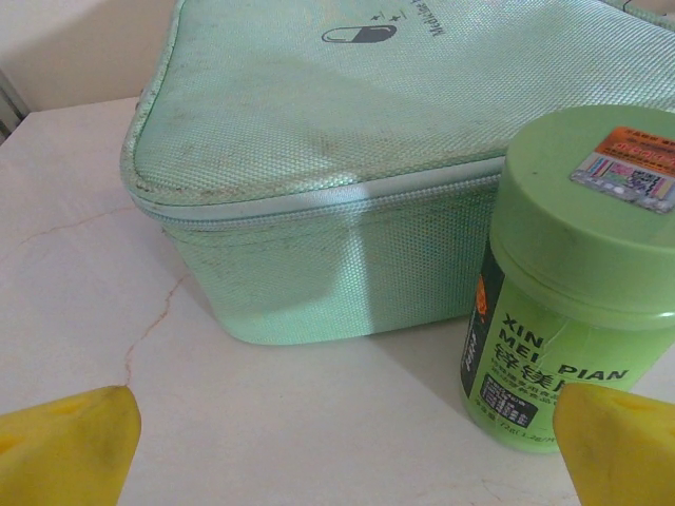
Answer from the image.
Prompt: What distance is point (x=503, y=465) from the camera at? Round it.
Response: 14 cm

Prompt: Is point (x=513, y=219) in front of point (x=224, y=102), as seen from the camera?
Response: yes

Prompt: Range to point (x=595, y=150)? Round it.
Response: 9 cm

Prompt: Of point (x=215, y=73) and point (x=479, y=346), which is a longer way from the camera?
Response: point (x=215, y=73)

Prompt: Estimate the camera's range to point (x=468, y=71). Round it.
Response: 15 cm

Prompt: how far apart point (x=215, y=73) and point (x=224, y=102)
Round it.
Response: 3 cm

